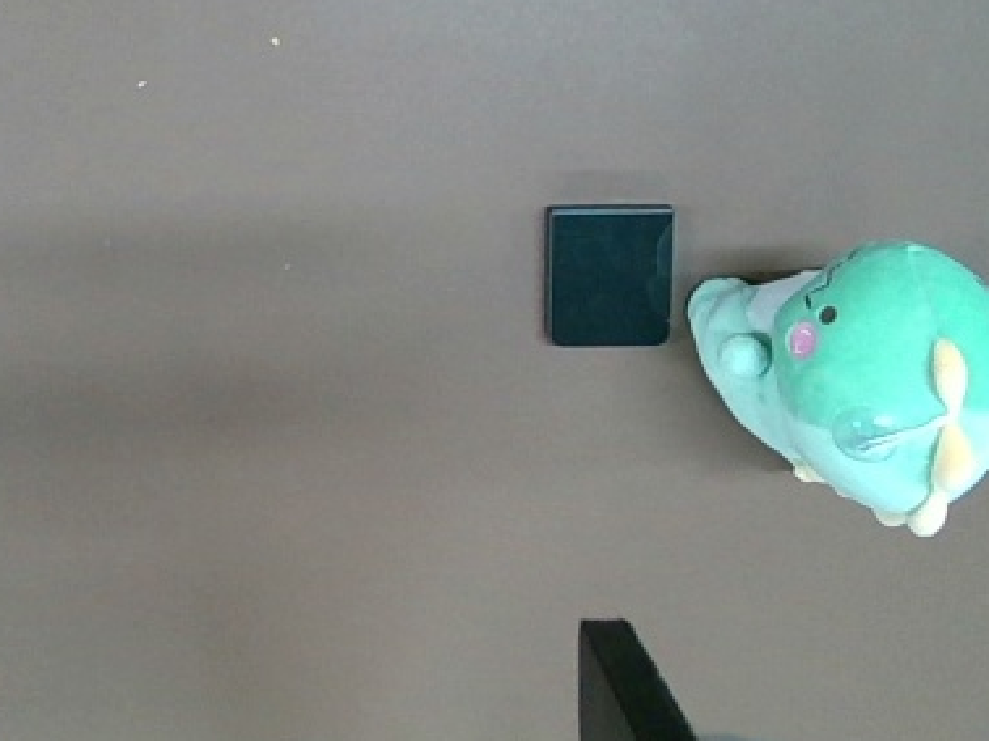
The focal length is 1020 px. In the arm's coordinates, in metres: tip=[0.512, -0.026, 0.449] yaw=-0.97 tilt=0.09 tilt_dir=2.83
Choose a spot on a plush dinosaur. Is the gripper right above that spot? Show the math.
Plush dinosaur: pixel (867, 373)
Going straight down, the gripper lands at: (379, 243)
Offset right in the picture ≈ 0.216 m
Offset up in the picture ≈ -0.034 m
Picture right, in the arm's axes = (cos(yaw), sin(yaw)) = (cos(-0.97), sin(-0.97)) = (0.565, -0.825)
Picture up, in the arm's axes = (-sin(yaw), cos(yaw)) = (0.825, 0.565)
Move = offset right · picture right + offset up · picture up = 0.216 · (0.565, -0.825) + (-0.034) · (0.825, 0.565) = (0.094, -0.197) m
Target = tip + move = (0.512, -0.026) + (0.094, -0.197) = (0.606, -0.223) m
Distance to move = √(0.094² + (-0.197)²) = 0.218 m
Lined up (within 0.02 m)? 0.218 ≥ 0.02, so no
